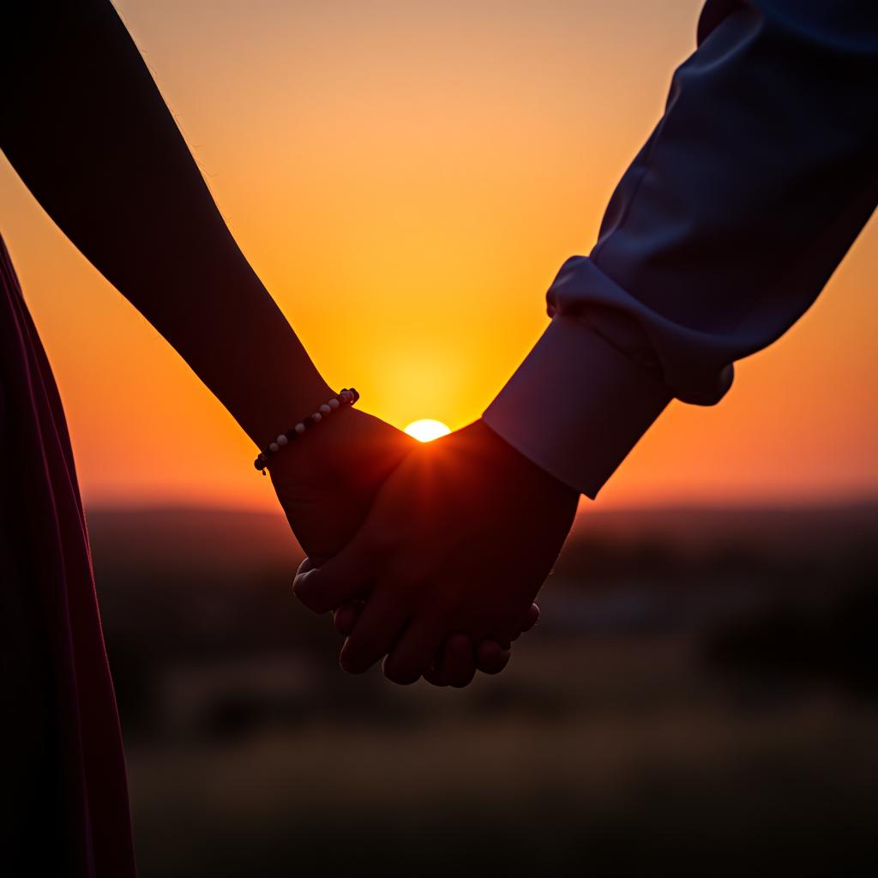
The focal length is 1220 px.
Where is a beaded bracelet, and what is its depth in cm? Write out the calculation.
Pixel: (305, 426)
Opposite edges: (253, 465), (355, 390)
Size in the image = √((355 − 253)² + (465 − 390)²) = 127 px
Physical size ≈ 6.8 cm
Distance from the camera = focal length × physical size ÷ size in the image = 1220 × 6.8 ÷ 127 = 65.3 cm
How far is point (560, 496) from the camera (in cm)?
65.2
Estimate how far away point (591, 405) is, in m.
0.63
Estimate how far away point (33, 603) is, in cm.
50.1
